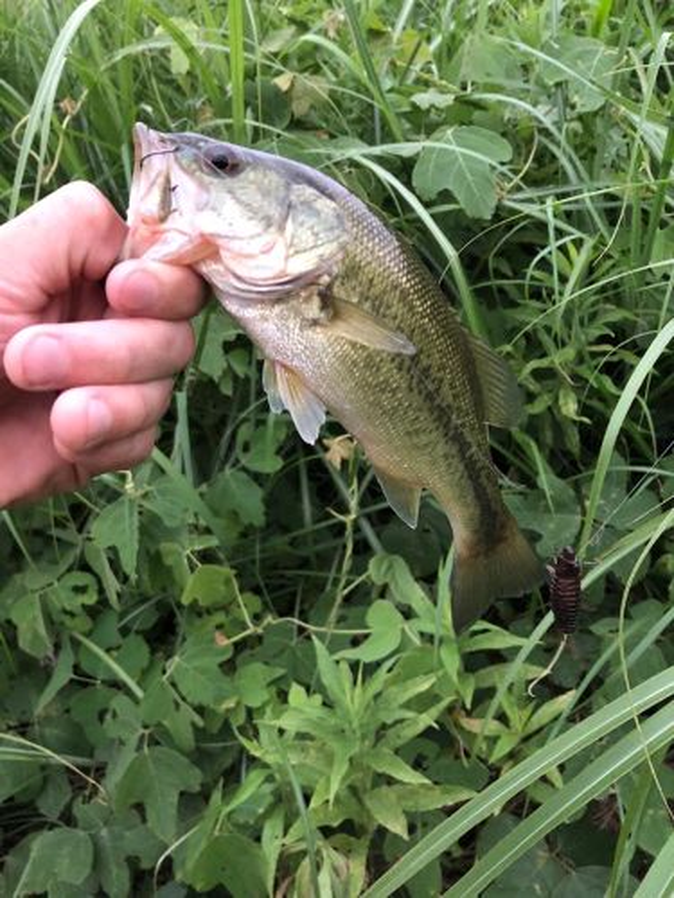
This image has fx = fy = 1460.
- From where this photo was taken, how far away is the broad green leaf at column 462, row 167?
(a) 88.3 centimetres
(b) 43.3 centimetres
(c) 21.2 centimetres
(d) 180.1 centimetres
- a
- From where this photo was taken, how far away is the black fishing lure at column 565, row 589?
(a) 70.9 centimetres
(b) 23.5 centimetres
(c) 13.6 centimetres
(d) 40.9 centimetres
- a
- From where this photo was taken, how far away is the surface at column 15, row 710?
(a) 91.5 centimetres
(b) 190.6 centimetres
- a
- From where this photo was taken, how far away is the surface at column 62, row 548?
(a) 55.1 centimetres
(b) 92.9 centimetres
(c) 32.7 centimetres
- b
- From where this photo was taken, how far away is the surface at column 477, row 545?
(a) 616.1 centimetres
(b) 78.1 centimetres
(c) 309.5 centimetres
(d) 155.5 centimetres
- b
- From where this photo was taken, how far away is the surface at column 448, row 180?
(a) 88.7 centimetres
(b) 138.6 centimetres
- a
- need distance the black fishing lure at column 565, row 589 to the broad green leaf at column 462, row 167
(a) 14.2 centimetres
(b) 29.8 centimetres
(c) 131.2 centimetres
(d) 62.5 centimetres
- b
